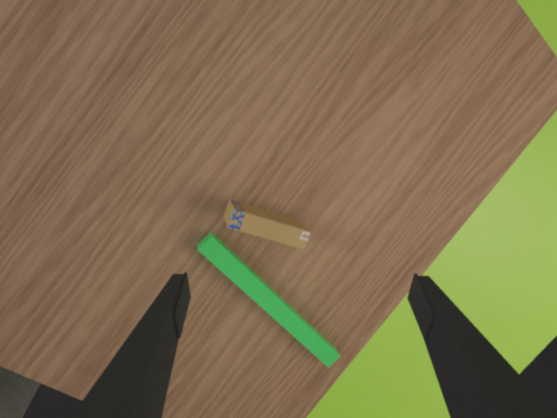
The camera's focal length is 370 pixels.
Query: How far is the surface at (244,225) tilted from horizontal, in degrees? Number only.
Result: 0
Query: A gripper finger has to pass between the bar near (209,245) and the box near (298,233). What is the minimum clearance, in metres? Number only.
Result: 0.016
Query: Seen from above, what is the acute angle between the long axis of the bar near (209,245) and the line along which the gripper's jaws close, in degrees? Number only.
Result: 48
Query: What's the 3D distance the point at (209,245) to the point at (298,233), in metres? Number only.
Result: 0.069
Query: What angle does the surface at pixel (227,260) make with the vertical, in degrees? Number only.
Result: 90
